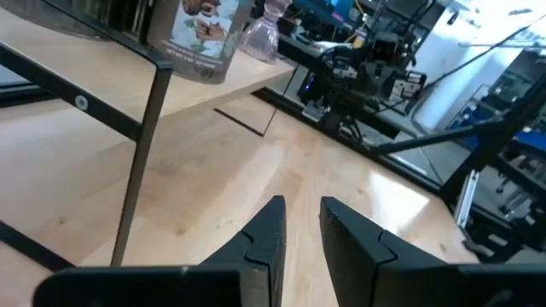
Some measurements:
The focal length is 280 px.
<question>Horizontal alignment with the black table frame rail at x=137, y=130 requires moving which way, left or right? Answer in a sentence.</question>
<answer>To reach the black table frame rail at x=137, y=130, the hand has to go left.</answer>
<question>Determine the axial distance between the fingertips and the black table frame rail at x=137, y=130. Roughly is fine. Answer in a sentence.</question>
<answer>In the gripper's forward direction, the gap from the tips to the black table frame rail at x=137, y=130 measures 4 centimetres.</answer>
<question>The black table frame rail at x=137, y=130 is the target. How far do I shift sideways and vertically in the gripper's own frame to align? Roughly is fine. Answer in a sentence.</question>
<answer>To center the black table frame rail at x=137, y=130 on the tool axis, the gripper moves 8 centimetres to the left and 2 centimetres up.</answer>
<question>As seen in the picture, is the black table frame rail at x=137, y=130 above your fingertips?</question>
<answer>Yes.</answer>
